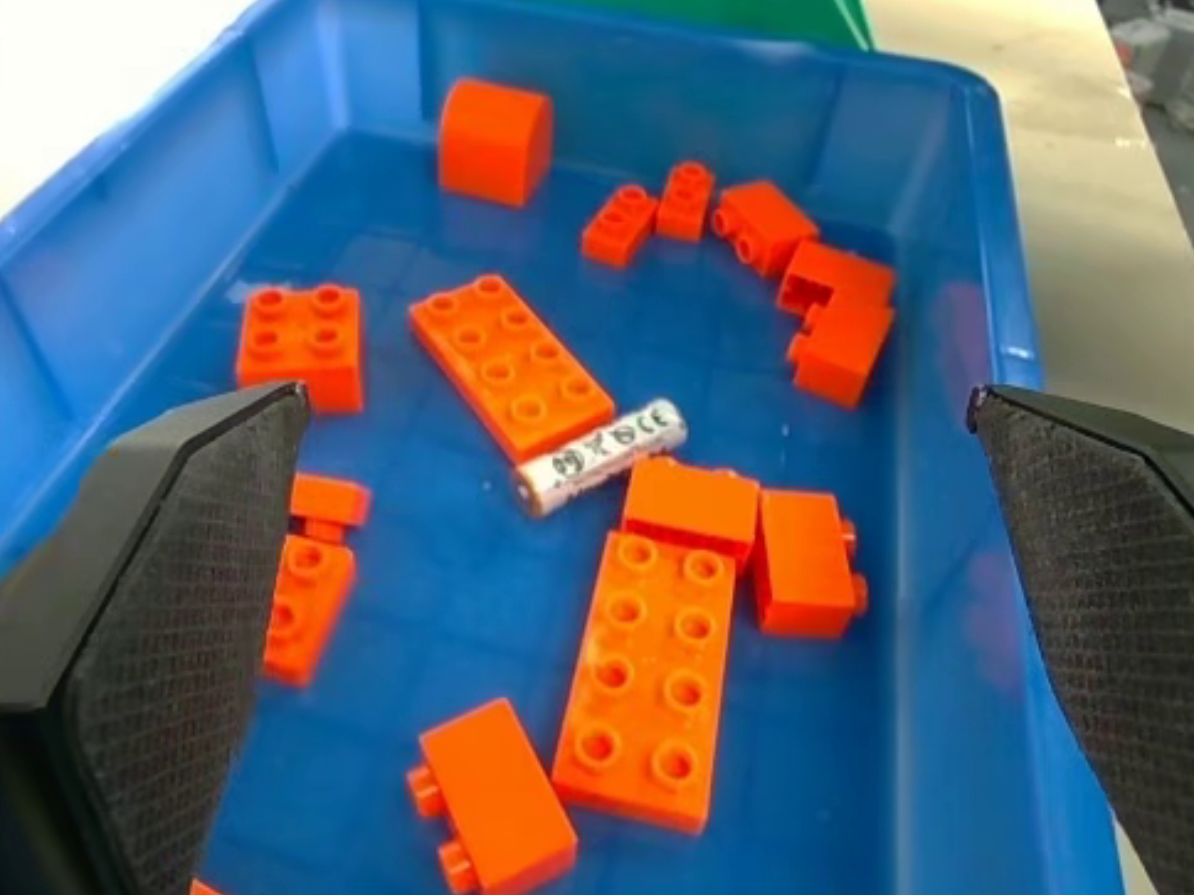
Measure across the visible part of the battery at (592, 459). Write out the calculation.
Actual span ≈ 4.6 cm
Endpoints: (518, 497), (681, 415)
Span in the image = √((681 - 518)² + (497 - 415)²) = 182 px
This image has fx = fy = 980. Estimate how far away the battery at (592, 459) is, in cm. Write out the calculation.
Distance from the camera = focal length × actual span / span in the image = 980 × 4.6 / 182 = 24.8 cm
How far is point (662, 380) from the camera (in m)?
0.27
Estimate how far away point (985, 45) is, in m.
0.47
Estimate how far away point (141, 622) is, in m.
0.06
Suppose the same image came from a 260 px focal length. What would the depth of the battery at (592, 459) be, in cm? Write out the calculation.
Distance from the camera = focal length × actual span / span in the image = 260 × 4.6 / 182 = 6.6 cm
